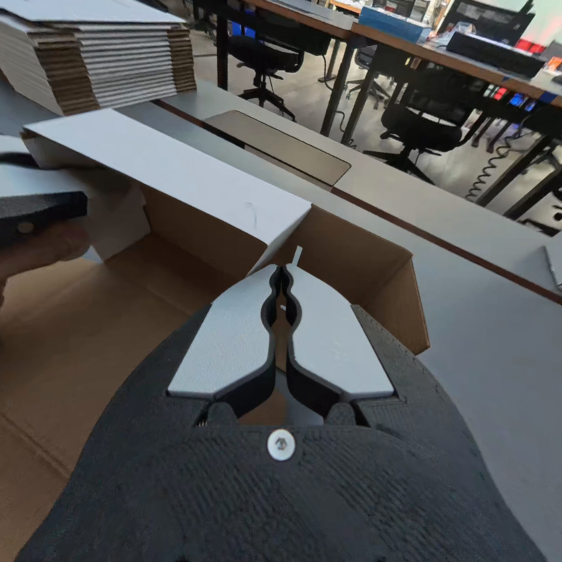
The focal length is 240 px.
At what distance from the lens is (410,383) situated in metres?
0.066

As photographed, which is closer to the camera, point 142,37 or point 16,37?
point 16,37

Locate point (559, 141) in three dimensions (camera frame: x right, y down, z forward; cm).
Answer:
(304.5, -152.1, 257.8)

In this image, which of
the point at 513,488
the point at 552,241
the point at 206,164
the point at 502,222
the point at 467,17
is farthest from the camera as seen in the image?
the point at 467,17

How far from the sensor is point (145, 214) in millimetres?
215

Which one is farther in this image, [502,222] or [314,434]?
[502,222]

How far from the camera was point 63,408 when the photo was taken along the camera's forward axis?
0.142 metres

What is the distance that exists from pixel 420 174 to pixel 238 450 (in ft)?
7.437

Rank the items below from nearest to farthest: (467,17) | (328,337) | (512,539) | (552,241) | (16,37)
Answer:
(512,539), (328,337), (16,37), (552,241), (467,17)

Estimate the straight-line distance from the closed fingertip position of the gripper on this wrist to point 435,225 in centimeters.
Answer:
31.3

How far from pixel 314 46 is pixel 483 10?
3.424ft

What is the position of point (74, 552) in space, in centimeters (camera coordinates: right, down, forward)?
(-3.3, 4.3, 3.7)

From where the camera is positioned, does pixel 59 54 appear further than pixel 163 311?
Yes

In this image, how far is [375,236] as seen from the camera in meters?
0.164

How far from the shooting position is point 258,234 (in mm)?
111

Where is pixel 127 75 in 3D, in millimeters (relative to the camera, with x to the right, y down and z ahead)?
(-235, -315, 360)

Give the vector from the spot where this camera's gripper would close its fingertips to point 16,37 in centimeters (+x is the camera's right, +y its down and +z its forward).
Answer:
(-30.0, -26.9, 12.2)

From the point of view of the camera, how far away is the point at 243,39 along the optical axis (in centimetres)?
180.4

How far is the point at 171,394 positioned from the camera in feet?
0.208

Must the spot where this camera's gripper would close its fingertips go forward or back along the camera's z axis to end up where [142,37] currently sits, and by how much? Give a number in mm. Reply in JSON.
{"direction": "forward", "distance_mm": 211}

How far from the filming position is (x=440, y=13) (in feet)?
9.074

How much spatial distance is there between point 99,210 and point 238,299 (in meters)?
0.129

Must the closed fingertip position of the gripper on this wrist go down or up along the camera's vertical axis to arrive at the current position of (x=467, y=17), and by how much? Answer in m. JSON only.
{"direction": "up", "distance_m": 1.586}

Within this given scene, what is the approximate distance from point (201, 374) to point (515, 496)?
0.233 meters

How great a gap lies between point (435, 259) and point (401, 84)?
1.924 m

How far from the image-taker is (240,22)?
4.850 feet

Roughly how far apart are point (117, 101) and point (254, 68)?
2.044 metres
